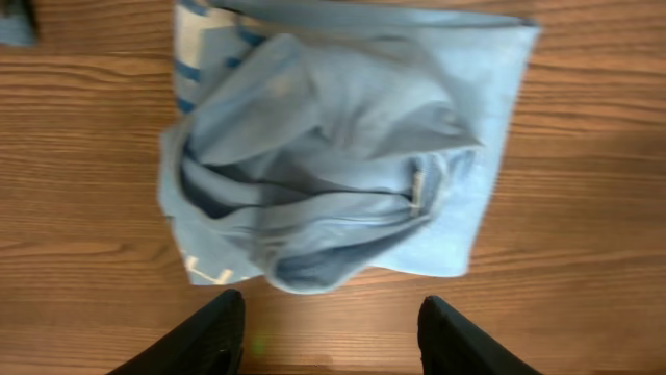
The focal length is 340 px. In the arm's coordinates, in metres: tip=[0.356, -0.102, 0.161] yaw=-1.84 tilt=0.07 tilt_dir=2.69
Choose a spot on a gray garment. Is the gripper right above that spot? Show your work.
Gray garment: at (331, 152)
Spot straight below the gripper: (336, 140)
Offset right in the picture ≈ -0.003 m
Offset up in the picture ≈ -0.011 m
Picture right, in the arm's axes = (cos(yaw), sin(yaw)) = (cos(-1.84), sin(-1.84)) = (-0.266, -0.964)
Picture up, in the arm's axes = (-sin(yaw), cos(yaw)) = (0.964, -0.266)
Move = offset right × picture right + offset up × picture up = -0.003 × (-0.266, -0.964) + (-0.011) × (0.964, -0.266) = (-0.010, 0.006) m
Goal = tip + move = (0.356, -0.102) + (-0.010, 0.006) = (0.346, -0.096) m
Length of the move = √((-0.010)² + 0.006²) = 0.012 m
Lined up (within 0.02 m)? 0.012 < 0.02, so yes
